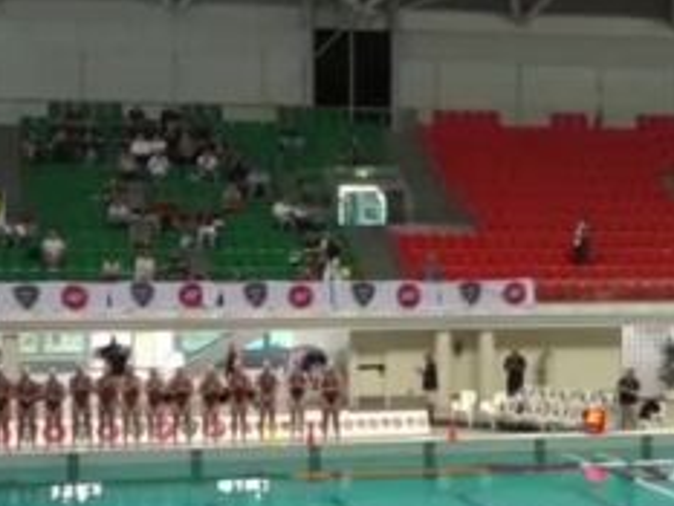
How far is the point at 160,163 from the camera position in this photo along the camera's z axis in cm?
2709

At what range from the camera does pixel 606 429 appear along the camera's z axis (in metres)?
20.0

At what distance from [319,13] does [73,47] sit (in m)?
4.76

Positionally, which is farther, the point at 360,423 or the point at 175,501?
the point at 360,423

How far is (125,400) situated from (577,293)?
786cm

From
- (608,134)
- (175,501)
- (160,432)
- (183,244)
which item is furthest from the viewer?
(608,134)

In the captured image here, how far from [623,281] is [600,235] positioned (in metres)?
2.64

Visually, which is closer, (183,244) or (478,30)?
(183,244)

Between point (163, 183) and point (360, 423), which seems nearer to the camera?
point (360, 423)

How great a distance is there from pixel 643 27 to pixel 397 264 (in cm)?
911

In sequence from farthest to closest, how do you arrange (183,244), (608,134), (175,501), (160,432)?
(608,134) → (183,244) → (160,432) → (175,501)

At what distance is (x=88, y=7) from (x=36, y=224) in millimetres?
5444

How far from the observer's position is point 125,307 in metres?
22.0

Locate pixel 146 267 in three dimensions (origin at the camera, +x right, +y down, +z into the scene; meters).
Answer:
(-3.01, 0.24, 23.54)

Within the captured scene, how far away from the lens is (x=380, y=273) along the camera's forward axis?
24535 mm

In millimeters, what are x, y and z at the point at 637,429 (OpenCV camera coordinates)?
(4208, 2462, 20343)

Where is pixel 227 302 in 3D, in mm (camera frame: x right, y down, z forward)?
(-1643, 745, 22258)

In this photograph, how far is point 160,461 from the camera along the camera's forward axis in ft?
60.1

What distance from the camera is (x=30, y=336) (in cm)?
2567

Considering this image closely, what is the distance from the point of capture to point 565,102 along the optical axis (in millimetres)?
30667

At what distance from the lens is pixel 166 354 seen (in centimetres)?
2584

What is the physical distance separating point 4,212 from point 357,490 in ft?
35.6

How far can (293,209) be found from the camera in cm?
2615
